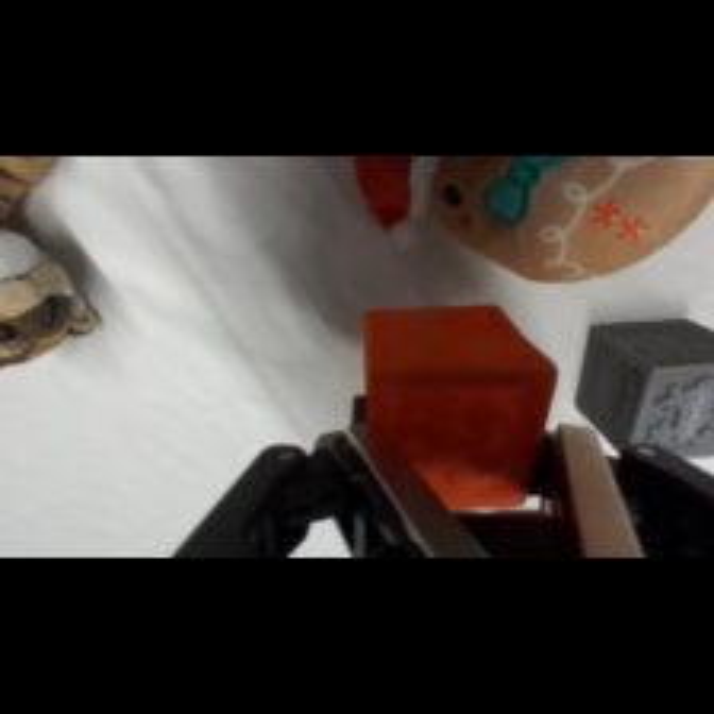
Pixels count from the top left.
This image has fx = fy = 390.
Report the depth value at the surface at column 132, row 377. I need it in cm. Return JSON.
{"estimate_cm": 23.3}
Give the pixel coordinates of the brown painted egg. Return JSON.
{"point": [565, 208]}
